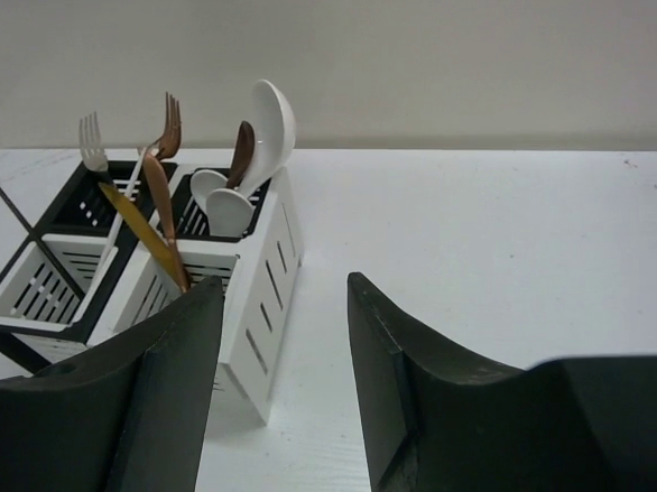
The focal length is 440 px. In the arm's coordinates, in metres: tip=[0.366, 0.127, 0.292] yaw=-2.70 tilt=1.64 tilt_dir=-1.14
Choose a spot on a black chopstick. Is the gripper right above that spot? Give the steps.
Black chopstick: at (35, 237)
Spot straight below the gripper: (340, 489)
Offset right in the image ≈ -0.243 m
Offset up in the image ≈ 0.168 m
Image right, in the arm's axes = (cos(yaw), sin(yaw)) = (cos(-2.70), sin(-2.70)) = (-0.904, -0.427)
Image up, in the arm's axes = (-sin(yaw), cos(yaw)) = (0.427, -0.904)
Move = offset right × image right + offset up × image up = -0.243 × (-0.904, -0.427) + 0.168 × (0.427, -0.904) = (0.291, -0.048) m
Target = tip + move = (0.366, 0.127) + (0.291, -0.048) = (0.657, 0.079) m
Distance to move = √(0.291² + (-0.048)²) = 0.295 m
Lined up (within 0.02 m)? 0.295 ≥ 0.02, so no
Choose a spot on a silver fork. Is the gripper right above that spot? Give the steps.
Silver fork: at (94, 158)
Spot straight below the gripper: (340, 489)
Offset right in the image ≈ -0.211 m
Offset up in the image ≈ 0.255 m
Image right, in the arm's axes = (cos(yaw), sin(yaw)) = (cos(-2.70), sin(-2.70)) = (-0.904, -0.427)
Image up, in the arm's axes = (-sin(yaw), cos(yaw)) = (0.427, -0.904)
Move = offset right × image right + offset up × image up = -0.211 × (-0.904, -0.427) + 0.255 × (0.427, -0.904) = (0.300, -0.140) m
Target = tip + move = (0.366, 0.127) + (0.300, -0.140) = (0.666, -0.013) m
Distance to move = √(0.300² + (-0.140)²) = 0.331 m
Lined up (within 0.02 m)? 0.331 ≥ 0.02, so no
